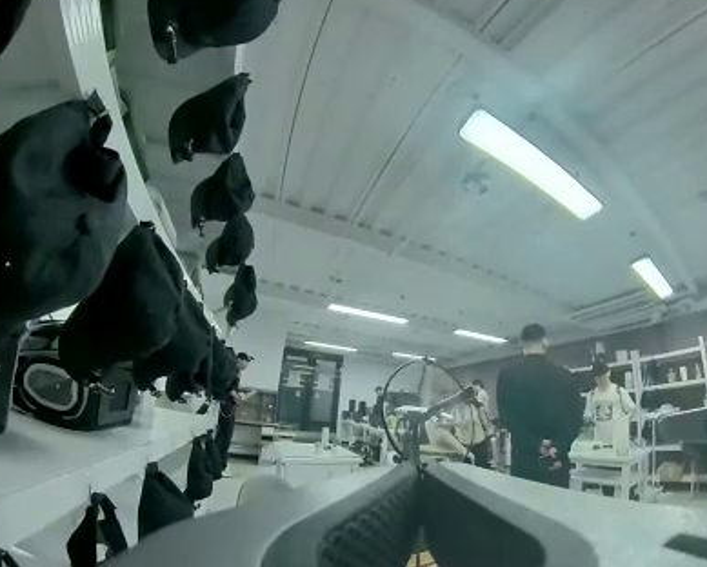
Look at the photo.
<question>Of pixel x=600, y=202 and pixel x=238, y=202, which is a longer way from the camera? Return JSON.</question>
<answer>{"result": "pixel x=600, y=202"}</answer>
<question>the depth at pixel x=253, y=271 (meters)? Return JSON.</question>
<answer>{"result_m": 1.43}</answer>
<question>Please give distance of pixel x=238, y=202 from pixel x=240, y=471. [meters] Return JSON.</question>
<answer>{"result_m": 4.00}</answer>
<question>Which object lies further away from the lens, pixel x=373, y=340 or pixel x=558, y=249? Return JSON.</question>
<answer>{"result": "pixel x=373, y=340"}</answer>
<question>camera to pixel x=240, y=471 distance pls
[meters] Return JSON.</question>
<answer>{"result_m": 3.28}</answer>
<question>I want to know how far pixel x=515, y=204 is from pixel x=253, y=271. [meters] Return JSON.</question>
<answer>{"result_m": 2.09}</answer>
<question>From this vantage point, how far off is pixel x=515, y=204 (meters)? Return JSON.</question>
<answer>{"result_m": 2.10}</answer>
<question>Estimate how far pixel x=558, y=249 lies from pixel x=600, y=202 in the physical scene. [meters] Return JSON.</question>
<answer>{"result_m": 1.22}</answer>
